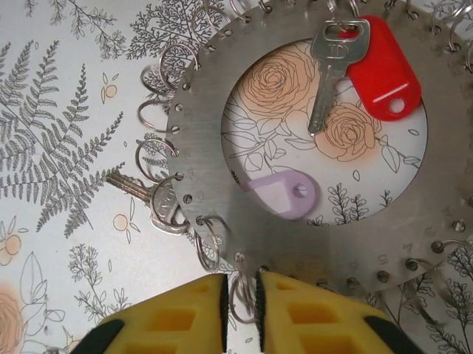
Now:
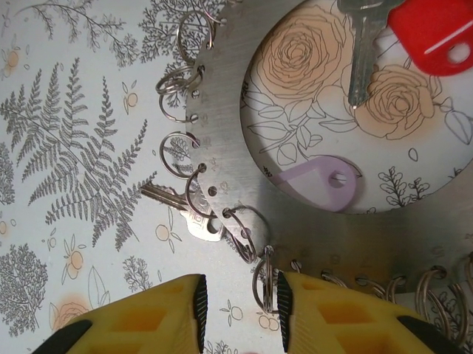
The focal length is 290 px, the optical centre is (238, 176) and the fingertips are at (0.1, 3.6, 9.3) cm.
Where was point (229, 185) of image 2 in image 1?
[205, 194]
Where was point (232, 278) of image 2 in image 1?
[188, 272]
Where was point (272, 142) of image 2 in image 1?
[242, 150]
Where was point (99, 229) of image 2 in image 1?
[48, 214]
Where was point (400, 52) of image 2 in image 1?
[353, 95]
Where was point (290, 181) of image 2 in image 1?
[257, 190]
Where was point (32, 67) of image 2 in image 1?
[2, 38]
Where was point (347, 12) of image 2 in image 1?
[317, 58]
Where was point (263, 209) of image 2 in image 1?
[234, 217]
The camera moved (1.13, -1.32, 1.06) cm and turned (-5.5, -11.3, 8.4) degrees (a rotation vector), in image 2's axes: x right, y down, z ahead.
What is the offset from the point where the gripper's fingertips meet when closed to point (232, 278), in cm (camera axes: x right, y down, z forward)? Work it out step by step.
Match in image 1: (188, 272)
Lens distortion: small
Corrected for the turn = (188, 272) rotated by (5.5, 11.3, -8.4) degrees = (258, 243)
Shift in y = 243 - 278 = -35 px
Pixels from centre = 243 - 176 = 67 px
Depth = (focal length * move down - pixels from centre * move ahead) / shift = (290 * (-1.32) - 67 * 1.06) / (-35) = (-382.8 - 71.02) / (-35) = -453.82 / (-35) = 13.0 cm
Right of the camera = (x - centre x) * depth / focal length = (232 - 238) * 13.0 / 290 = -0.3 cm
Down from the camera = (y - centre y) * depth / focal length = (278 - 176) * 13.0 / 290 = 4.6 cm
From the fingertips = (right, down, depth) - fingertips = (-0.3, 4.6, 13.0) - (0.1, 3.6, 9.3) = (-0.4, 1.0, 3.7) cm
Would the fingertips close on that exact spot? no
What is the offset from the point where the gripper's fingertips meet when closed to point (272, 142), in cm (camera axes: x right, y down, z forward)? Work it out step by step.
Match in image 1: (242, 150)
Lens distortion: small
Corrected for the turn = (242, 150) rotated by (5.5, 11.3, -8.4) degrees = (294, 116)
Shift in y = 116 - 142 = -26 px
Pixels from centre = 116 - 176 = -60 px
Depth = (focal length * move down - pixels from centre * move ahead) / shift = (290 * (-1.32) - (-60) * 1.06) / (-26) = (-382.8 - (-63.6)) / (-26) = -319.2 / (-26) = 12.3 cm
Right of the camera = (x - centre x) * depth / focal length = (272 - 238) * 12.3 / 290 = 1.4 cm
Down from the camera = (y - centre y) * depth / focal length = (142 - 176) * 12.3 / 290 = -1.4 cm
From the fingertips = (right, down, depth) - fingertips = (1.4, -1.4, 12.3) - (0.1, 3.6, 9.3) = (1.3, -5.0, 3.0) cm
Would the fingertips close on that exact spot? no
